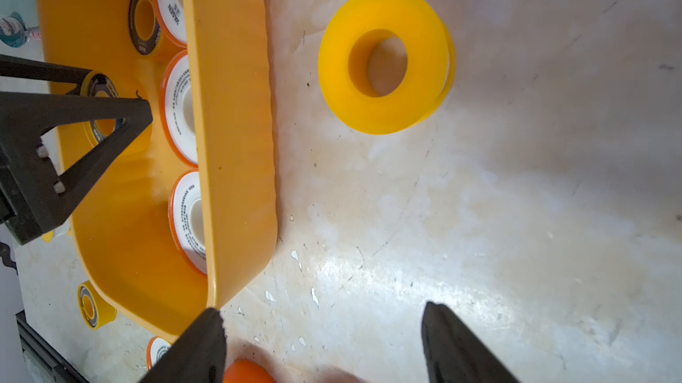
How far left or right, up or down, and forward or back must the fingertips move to reach the plain yellow spool @ (385, 11)? [cm] Answer: right: 2.4 centimeters, up: 8.2 centimeters and forward: 7.5 centimeters
How far left or right, up or down, and forward or back must the fingertips move to reach the small yellow black-faced spool @ (145, 31)? [cm] Answer: left: 14.0 centimeters, up: 6.4 centimeters and forward: 18.1 centimeters
